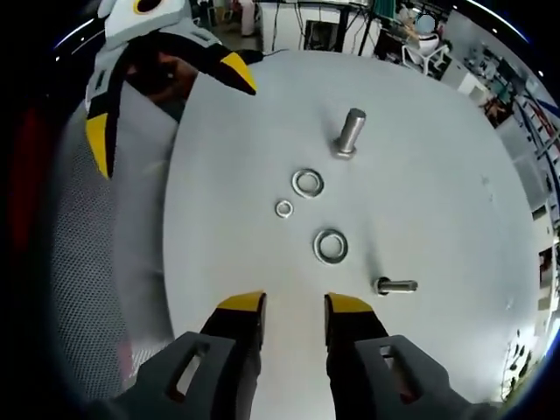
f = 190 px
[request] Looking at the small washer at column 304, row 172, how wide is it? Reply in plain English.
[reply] The true width of the small washer at column 304, row 172 is 34 millimeters.
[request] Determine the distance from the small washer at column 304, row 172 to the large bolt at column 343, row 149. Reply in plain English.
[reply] The distance from the small washer at column 304, row 172 to the large bolt at column 343, row 149 is 55 millimeters.
